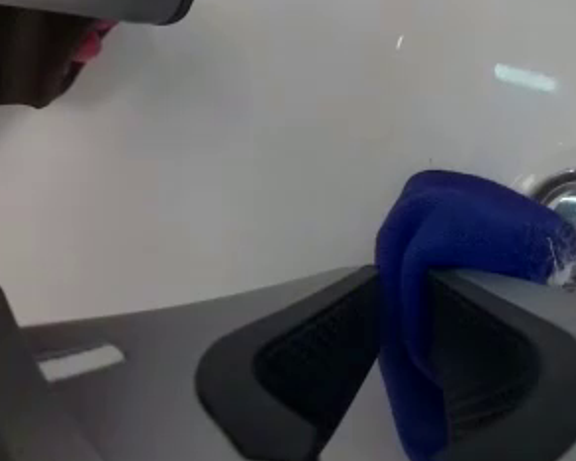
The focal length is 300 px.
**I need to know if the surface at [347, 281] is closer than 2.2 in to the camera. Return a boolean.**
False

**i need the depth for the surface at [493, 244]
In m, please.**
Depth: 0.092 m.

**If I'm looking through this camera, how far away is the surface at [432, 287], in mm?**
The surface at [432, 287] sits about 99 mm away.

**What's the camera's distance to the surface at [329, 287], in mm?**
It's about 102 mm away.

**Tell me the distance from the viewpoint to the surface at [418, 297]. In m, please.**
0.105 m.

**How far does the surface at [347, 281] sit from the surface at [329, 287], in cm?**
~0.8 cm

